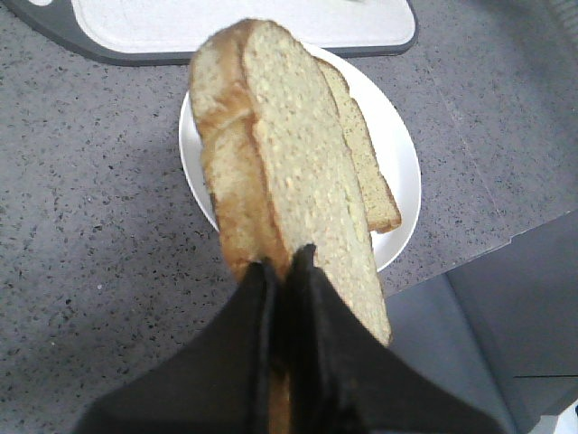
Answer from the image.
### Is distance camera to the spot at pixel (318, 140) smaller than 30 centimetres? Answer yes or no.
Yes

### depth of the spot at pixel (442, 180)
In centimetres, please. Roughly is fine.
38 centimetres

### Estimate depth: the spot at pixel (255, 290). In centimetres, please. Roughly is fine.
11 centimetres

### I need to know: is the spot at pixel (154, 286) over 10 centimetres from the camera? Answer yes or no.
Yes

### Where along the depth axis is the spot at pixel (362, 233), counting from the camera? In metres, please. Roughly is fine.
0.18 metres

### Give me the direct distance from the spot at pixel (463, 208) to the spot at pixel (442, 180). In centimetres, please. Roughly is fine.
3 centimetres

